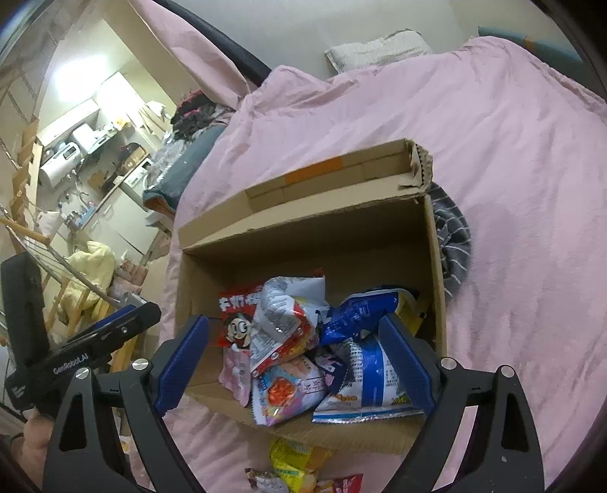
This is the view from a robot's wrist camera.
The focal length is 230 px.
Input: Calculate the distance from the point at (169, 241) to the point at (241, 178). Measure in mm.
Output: 1971
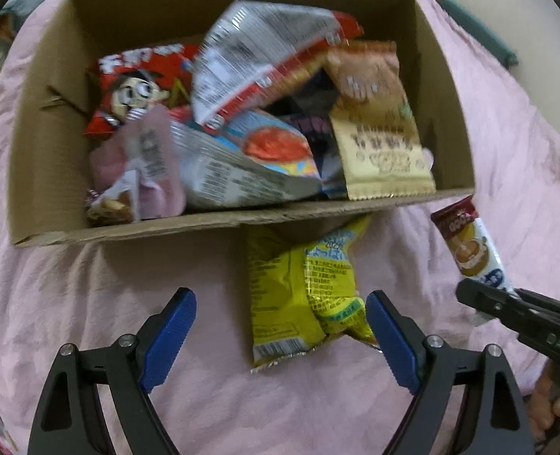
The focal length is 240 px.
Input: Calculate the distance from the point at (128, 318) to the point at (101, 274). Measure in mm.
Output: 38
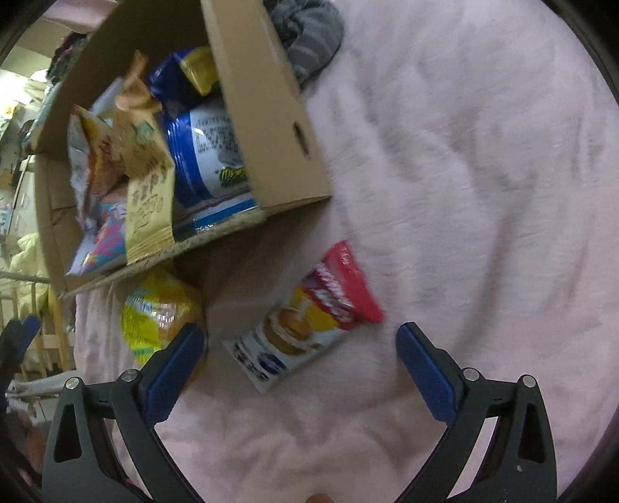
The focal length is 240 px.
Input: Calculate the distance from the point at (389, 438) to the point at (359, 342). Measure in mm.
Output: 62
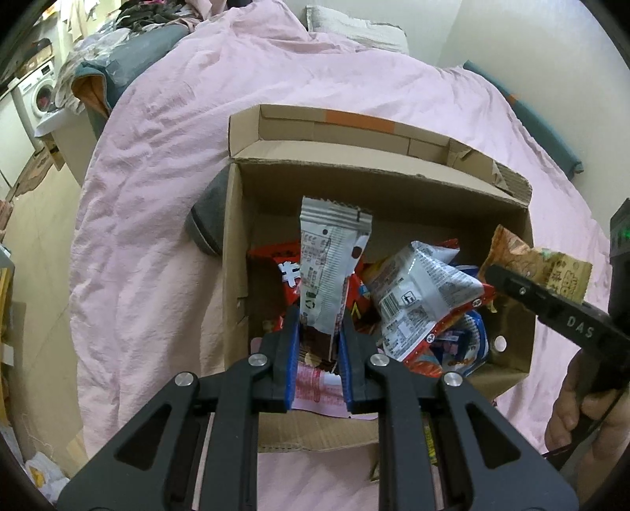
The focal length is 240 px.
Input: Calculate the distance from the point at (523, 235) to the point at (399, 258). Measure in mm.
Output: 157
